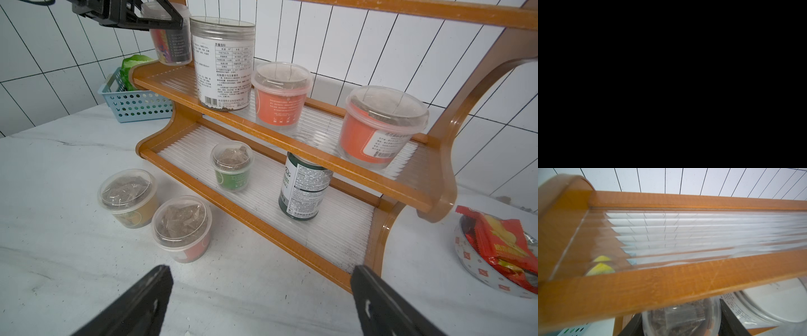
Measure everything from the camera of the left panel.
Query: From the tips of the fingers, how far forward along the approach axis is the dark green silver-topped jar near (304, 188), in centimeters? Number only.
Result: 17
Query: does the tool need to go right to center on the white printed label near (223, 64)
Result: No.
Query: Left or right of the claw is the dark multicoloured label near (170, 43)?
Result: left
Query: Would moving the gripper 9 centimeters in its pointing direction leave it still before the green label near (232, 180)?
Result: Yes.
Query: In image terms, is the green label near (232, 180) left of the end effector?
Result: Yes.
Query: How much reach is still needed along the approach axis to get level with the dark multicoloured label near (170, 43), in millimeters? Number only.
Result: 286
